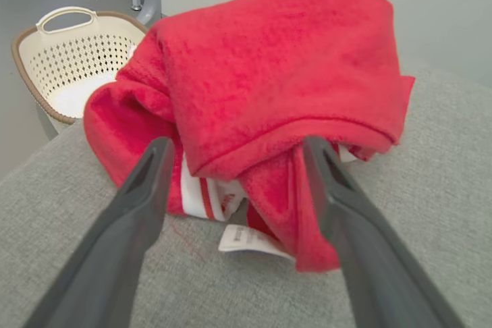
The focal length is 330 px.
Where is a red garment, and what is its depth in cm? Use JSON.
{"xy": [256, 71], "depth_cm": 13.8}
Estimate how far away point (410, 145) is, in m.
0.216
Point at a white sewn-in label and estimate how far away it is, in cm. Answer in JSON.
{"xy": [241, 237], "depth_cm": 12.9}
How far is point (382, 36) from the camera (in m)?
0.153
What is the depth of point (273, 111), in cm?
12.2
